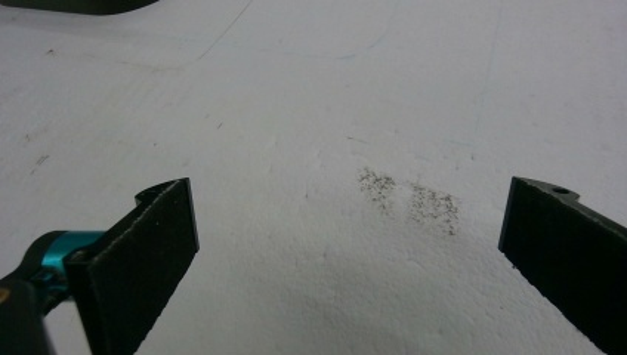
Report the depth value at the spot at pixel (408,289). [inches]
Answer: Estimated at 5.4 inches.
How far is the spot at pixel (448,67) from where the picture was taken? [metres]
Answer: I'd estimate 0.205 metres.
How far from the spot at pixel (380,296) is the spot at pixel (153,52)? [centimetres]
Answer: Roughly 26.2 centimetres in a straight line.
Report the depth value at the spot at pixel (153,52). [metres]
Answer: Roughly 0.269 metres.
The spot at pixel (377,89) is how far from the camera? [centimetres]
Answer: I'd say 20.4 centimetres.
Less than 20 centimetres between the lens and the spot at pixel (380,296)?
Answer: Yes.
